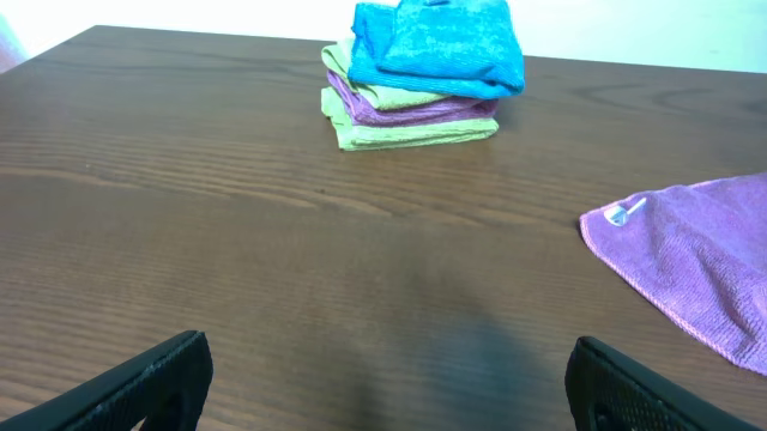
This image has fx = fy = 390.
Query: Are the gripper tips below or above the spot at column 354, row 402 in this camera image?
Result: above
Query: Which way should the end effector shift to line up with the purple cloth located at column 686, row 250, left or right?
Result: right
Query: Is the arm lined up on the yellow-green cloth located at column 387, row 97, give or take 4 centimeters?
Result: yes
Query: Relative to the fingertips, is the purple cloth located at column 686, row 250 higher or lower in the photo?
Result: higher
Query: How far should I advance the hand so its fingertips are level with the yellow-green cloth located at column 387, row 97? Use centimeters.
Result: 27.2 centimeters
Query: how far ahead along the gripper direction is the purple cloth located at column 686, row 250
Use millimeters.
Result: 168 millimeters
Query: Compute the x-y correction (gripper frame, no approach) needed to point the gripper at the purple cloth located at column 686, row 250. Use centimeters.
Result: right by 21.6 centimeters, then down by 7.2 centimeters
